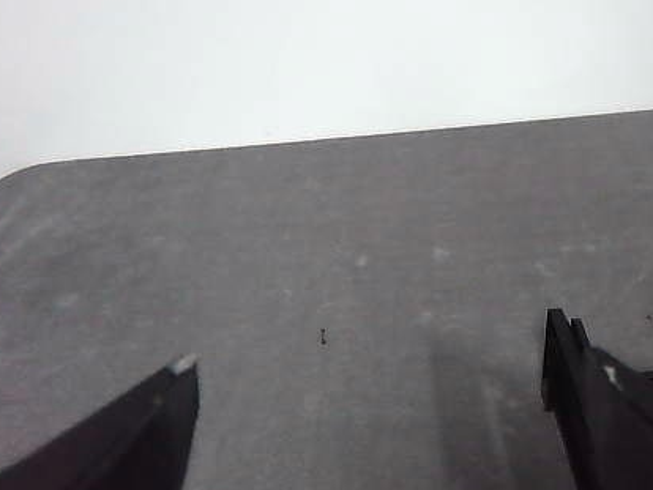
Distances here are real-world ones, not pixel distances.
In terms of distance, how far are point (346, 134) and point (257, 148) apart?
94 millimetres

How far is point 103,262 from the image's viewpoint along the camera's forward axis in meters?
0.636

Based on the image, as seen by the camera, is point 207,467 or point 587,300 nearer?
point 207,467

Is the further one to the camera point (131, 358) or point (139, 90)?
point (139, 90)

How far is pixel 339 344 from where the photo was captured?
1.714 feet

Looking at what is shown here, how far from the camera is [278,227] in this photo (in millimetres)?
643

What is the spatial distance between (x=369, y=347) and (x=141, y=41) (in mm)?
392

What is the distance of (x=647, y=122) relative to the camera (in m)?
0.699

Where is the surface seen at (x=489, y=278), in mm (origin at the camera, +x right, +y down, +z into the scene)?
(128, 26, 554)

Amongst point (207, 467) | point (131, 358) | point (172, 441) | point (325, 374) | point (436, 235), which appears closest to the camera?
point (172, 441)

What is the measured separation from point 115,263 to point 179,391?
0.538 metres

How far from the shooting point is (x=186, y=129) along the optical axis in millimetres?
762

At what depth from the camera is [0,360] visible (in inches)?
22.02

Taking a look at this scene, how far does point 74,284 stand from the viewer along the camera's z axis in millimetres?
618

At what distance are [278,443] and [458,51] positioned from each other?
424 mm

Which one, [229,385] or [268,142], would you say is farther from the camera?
[268,142]

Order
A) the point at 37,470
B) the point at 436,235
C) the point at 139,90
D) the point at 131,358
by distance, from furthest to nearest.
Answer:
the point at 139,90 > the point at 436,235 > the point at 131,358 > the point at 37,470

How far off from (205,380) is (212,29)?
35.3 centimetres

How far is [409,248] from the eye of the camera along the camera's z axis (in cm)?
59.7

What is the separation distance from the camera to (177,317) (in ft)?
1.867

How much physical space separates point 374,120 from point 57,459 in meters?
0.675

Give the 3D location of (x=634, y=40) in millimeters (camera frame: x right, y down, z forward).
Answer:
(306, -204, 680)

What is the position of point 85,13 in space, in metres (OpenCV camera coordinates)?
(-0.226, -0.220, 0.692)
